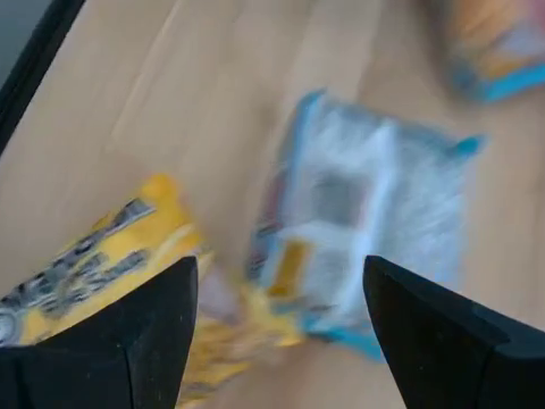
Suppose the blue packet seen at (361, 216) is moved to where the yellow packet seen at (84, 283) now sits. Which way does it go in the image, right or left?

Left.

Would packing the blue packet seen at (361, 216) away shrink the tally of items right of the gripper in the camera's view?

Yes.

If fog creeps into the image from the top edge, which of the blue packet seen at (361, 216) or the yellow packet seen at (84, 283) is swallowed first?

The blue packet.

If the photo is cropped starting at the lower edge, would the blue packet seen at (361, 216) be removed before the yellow packet seen at (84, 283)?

No.

